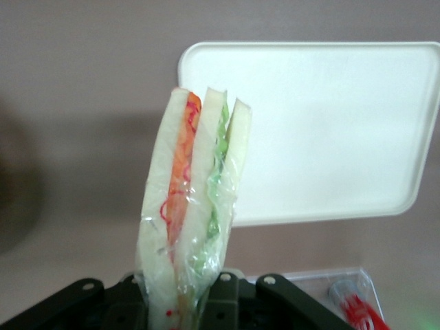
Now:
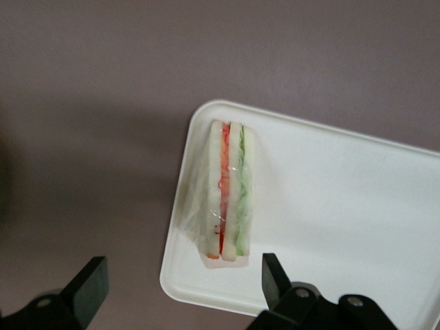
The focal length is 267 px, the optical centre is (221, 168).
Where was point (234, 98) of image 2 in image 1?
[209, 39]
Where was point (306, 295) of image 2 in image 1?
on the gripper
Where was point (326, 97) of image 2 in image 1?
[287, 18]
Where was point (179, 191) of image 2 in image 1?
hidden
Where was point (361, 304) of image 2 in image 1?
on the gripper
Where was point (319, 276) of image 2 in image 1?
[318, 175]
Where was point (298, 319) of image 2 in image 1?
on the gripper
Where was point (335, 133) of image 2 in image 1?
[301, 48]
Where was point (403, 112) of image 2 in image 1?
[353, 14]
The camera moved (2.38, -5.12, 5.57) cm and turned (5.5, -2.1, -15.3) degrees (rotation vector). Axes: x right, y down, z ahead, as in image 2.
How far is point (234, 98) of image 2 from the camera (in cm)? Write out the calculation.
In image 1: (209, 39)
Lens distortion: small
Without the rotation = (209, 39) rotated by (-5.5, 2.1, 15.3) degrees = (249, 71)
Shift in y = 71 − 98 = -27 px
Pixels from centre = 71 − 168 = -97 px
Depth = (focal length × move down − pixels from centre × move ahead) / shift = (267 × (-5.12) − (-97) × 5.57) / (-27) = (-1367.04 − (-540.29)) / (-27) = -826.75 / (-27) = 30.6 cm
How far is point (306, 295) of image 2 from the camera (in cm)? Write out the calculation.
In image 1: it moves with the camera, so can't triangulate
Estimated depth ≈ 10.3 cm
